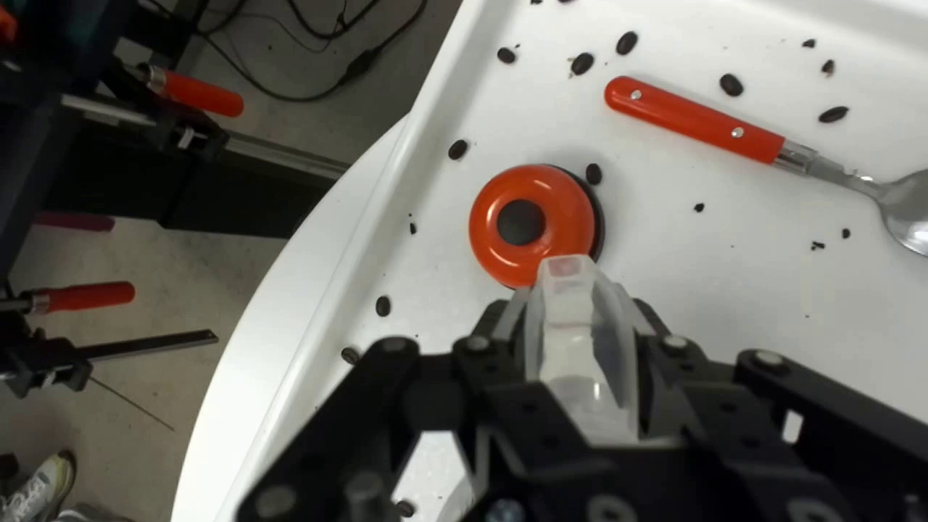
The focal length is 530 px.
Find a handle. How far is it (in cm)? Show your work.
Position in the image: (636, 98)
Opposite edges: (606, 87), (779, 152)
Apparent span = √((779 - 606)² + (152 - 87)²) = 185 px
Physical span ≈ 8.6 cm
Depth = focal length · physical span / apparent span = 530 · 8.6 / 185 = 24.6 cm
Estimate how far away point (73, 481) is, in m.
1.431
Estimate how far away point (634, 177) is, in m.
0.275
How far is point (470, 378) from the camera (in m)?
0.112
